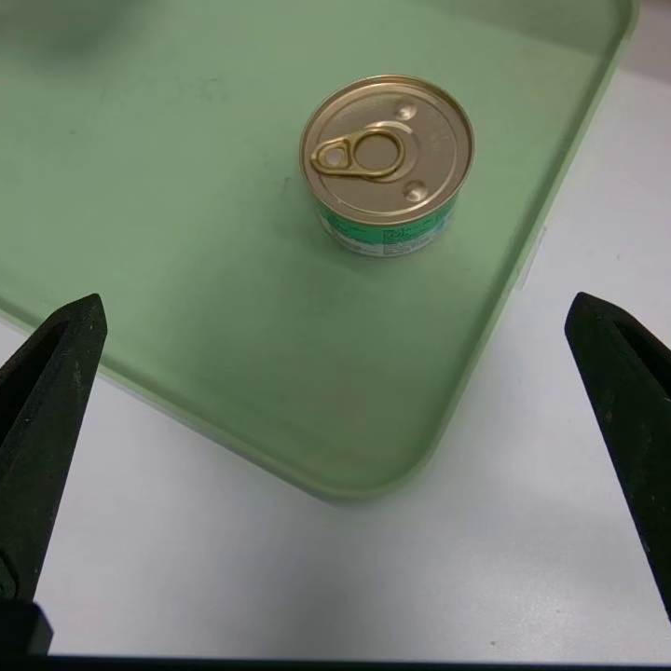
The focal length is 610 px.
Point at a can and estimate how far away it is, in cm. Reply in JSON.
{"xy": [386, 136], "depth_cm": 23.6}
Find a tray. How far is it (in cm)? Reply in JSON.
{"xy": [47, 141], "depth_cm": 30.4}
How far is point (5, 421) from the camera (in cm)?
8.8
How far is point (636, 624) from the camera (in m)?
0.208
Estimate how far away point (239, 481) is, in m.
0.244
